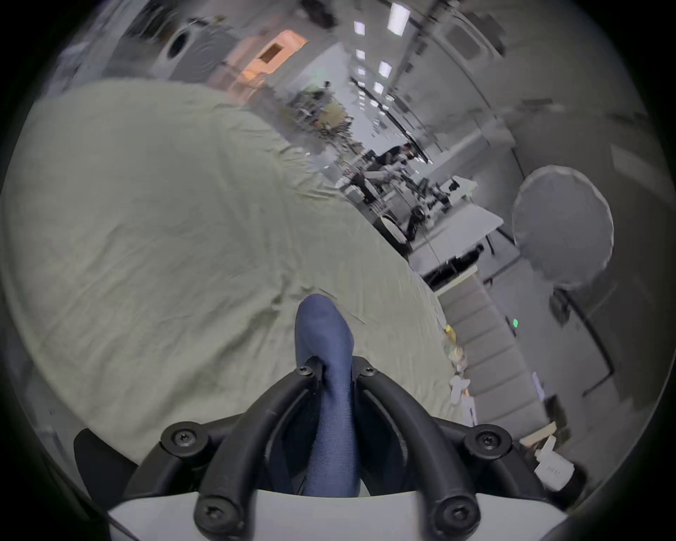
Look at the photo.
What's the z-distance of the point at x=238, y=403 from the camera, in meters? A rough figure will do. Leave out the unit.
0.17
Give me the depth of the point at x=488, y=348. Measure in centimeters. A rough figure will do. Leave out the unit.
82
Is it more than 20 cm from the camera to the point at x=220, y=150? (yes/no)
yes
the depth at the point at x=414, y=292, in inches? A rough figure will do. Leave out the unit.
36
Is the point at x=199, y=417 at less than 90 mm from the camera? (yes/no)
no
